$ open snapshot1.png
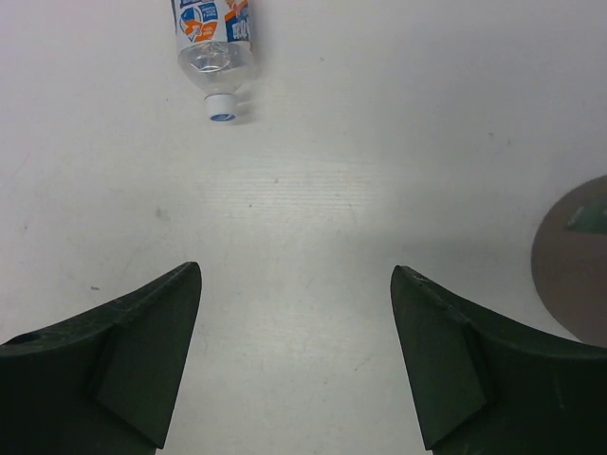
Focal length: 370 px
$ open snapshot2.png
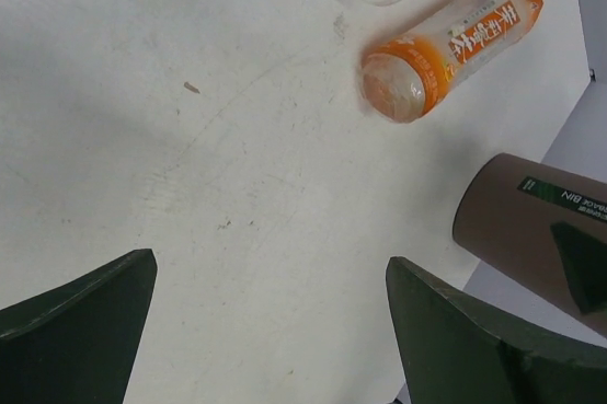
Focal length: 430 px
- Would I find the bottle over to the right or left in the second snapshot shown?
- Right.
